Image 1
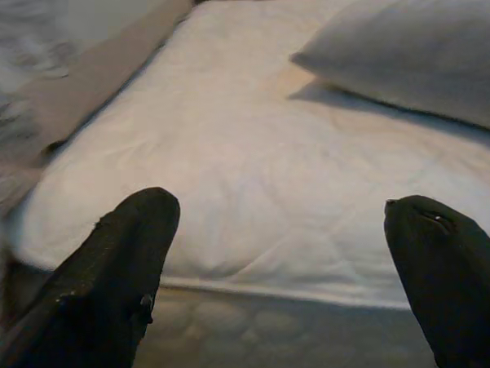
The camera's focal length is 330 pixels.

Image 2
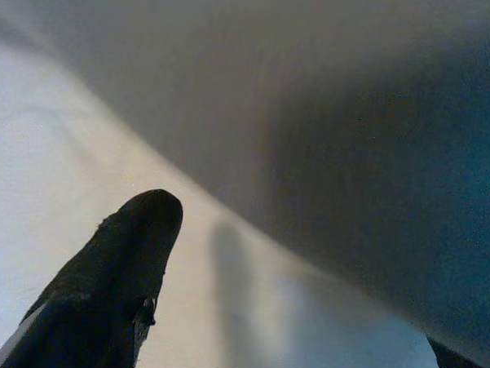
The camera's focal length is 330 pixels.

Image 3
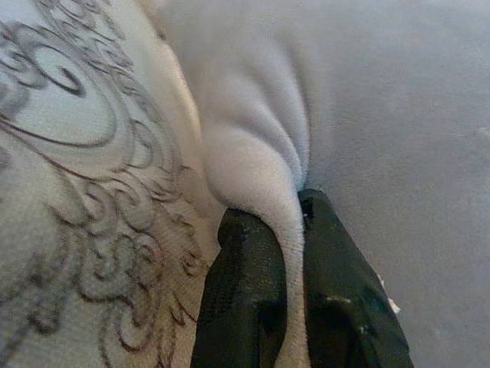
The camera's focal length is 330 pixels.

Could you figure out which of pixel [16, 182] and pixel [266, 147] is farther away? pixel [266, 147]
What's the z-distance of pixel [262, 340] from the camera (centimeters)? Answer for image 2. 14.7
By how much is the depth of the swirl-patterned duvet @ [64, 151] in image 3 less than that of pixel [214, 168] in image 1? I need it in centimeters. 33.4
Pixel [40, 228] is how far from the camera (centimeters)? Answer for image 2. 19.6
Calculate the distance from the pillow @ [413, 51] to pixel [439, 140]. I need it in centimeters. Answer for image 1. 11.5
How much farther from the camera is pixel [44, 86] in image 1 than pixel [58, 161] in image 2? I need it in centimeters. 23.0
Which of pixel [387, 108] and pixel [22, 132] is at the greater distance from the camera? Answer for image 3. pixel [387, 108]
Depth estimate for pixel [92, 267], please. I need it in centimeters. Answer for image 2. 6.7
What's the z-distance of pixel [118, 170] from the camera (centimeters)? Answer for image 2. 18.5
